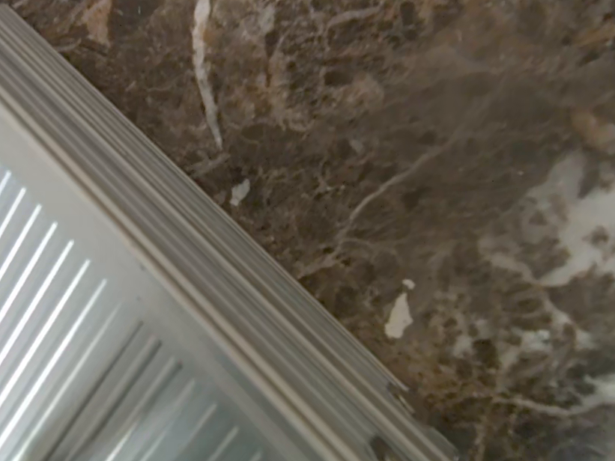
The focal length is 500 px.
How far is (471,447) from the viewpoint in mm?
133

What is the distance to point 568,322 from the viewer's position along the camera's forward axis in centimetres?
12.8

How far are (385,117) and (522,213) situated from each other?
0.04 meters

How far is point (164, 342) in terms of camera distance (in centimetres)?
8.3

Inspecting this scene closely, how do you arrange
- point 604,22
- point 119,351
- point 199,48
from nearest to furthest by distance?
point 119,351 → point 604,22 → point 199,48

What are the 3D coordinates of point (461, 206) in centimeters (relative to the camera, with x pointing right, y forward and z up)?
(3.7, 13.4, 0.6)

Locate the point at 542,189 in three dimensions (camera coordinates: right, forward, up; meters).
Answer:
(0.055, 0.130, 0.009)

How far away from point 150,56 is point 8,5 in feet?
0.21

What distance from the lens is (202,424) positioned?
83mm

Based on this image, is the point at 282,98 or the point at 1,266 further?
the point at 282,98

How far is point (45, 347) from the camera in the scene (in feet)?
0.29

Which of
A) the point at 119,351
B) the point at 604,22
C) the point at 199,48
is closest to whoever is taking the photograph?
the point at 119,351

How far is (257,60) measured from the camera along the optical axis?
147 mm

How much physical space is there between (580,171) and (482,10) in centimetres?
4.3

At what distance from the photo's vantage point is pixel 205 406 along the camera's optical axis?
3.24 inches

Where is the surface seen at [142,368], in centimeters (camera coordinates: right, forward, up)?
(-2.9, 8.5, -2.3)

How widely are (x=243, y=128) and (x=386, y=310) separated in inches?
2.48

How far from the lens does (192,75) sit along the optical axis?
0.15 m

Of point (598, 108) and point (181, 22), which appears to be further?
point (181, 22)

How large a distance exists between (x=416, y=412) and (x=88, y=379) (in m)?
0.09

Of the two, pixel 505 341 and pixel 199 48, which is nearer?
pixel 505 341

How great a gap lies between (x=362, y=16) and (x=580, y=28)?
0.166 ft

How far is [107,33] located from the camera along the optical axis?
0.16 meters
